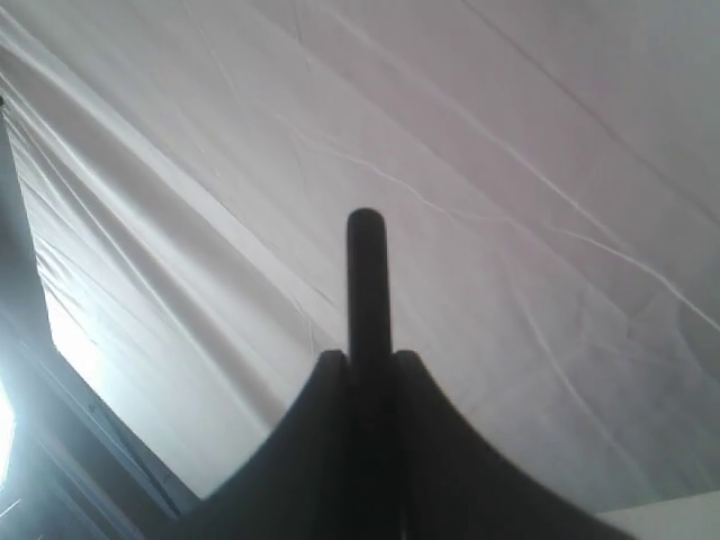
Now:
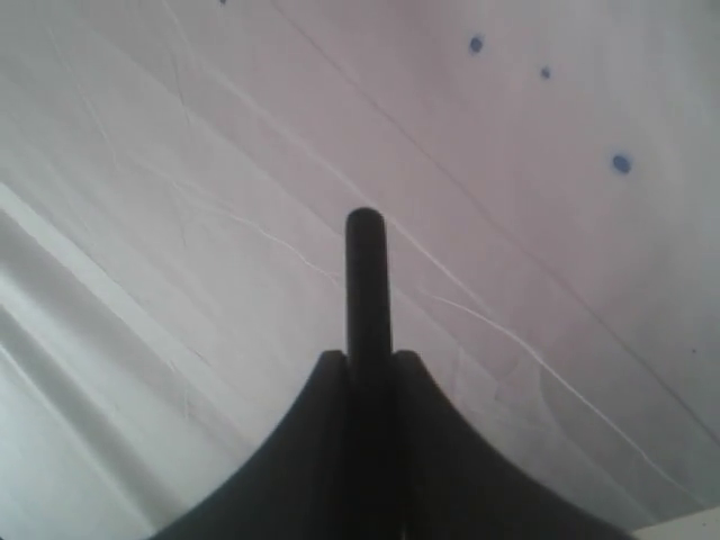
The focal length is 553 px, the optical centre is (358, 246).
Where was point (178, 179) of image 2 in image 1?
[299, 123]
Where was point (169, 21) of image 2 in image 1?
out of view
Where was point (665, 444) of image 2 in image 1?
out of view
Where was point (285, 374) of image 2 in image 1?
[403, 310]
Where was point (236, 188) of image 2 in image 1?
[355, 129]
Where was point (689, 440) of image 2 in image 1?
out of view
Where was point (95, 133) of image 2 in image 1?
[222, 84]
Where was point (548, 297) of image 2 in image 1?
[692, 227]
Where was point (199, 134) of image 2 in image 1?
[319, 77]
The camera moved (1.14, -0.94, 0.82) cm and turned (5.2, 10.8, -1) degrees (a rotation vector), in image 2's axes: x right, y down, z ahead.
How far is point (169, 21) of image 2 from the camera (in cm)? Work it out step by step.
In image 1: out of view, so can't triangulate
Depth by eye ≈ 41.5 cm
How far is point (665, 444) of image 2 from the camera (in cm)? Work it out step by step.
In image 1: out of view, so can't triangulate
Depth by eye ≈ 37.5 cm
